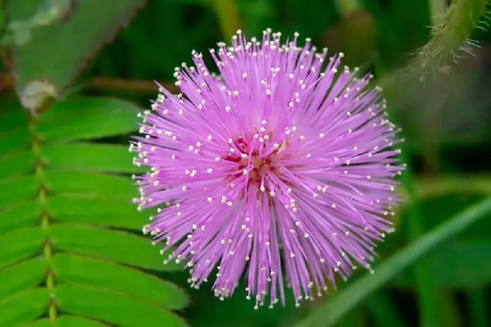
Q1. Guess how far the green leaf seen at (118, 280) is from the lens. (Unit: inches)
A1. about 2.5 in

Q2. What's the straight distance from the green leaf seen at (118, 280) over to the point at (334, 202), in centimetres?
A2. about 1.7 cm

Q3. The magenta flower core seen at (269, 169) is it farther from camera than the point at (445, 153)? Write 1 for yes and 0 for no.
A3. 0

